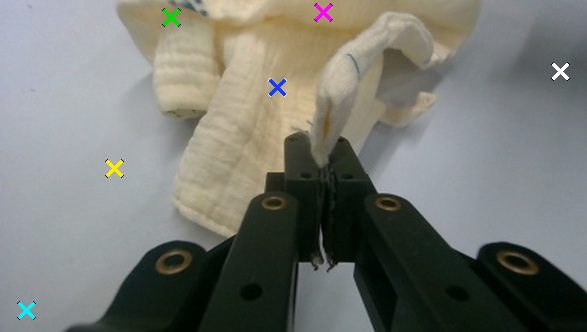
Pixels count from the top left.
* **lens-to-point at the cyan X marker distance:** 118 millimetres.
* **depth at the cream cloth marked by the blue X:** 165 millimetres.
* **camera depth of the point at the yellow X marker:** 150 millimetres.
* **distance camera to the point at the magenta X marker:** 162 millimetres.
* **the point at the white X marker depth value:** 220 millimetres.
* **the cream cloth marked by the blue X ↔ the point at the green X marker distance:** 61 millimetres.
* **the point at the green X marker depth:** 142 millimetres.
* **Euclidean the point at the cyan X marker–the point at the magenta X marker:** 190 millimetres.
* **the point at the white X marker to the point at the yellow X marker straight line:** 304 millimetres.
